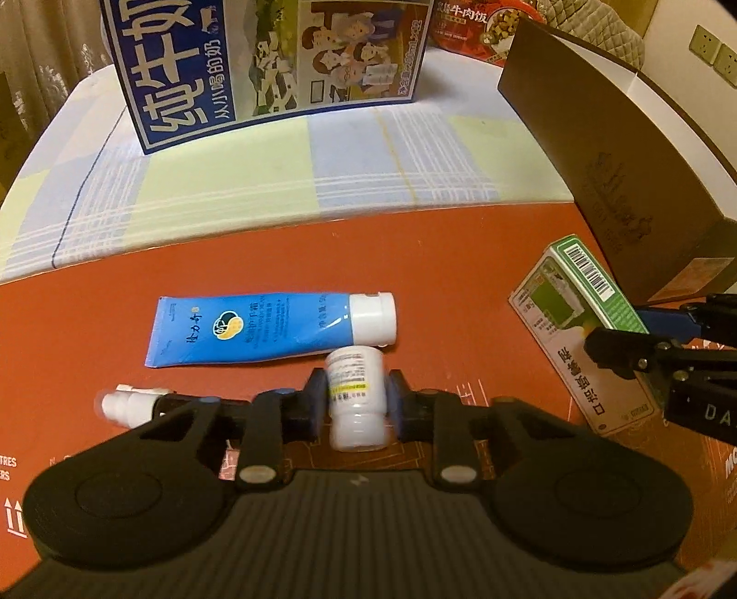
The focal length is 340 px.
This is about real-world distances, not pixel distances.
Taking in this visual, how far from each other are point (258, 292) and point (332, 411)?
0.092 metres

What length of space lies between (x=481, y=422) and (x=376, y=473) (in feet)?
0.135

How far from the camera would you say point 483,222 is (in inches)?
9.63

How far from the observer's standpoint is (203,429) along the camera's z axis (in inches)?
2.90

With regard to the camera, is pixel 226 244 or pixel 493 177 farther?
pixel 493 177

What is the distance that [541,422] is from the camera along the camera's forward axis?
0.255ft

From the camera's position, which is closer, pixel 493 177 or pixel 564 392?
pixel 564 392

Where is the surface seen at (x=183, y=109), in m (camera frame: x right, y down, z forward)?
(-0.149, -0.156, 0.234)

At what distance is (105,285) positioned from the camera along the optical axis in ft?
0.617

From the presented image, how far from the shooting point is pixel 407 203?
0.803ft

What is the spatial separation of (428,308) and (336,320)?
0.063m

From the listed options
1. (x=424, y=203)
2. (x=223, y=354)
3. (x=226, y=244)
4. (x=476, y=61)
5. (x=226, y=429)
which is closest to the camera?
(x=226, y=429)

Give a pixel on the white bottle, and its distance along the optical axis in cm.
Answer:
(356, 400), 13.5 cm

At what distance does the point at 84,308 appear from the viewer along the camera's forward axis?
177mm

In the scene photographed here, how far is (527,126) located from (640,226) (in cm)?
19.6

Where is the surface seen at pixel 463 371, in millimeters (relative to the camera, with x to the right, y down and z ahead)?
(58, 44, 183)

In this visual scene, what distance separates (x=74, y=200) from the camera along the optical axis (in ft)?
0.726

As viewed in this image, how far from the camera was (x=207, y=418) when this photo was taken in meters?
0.079
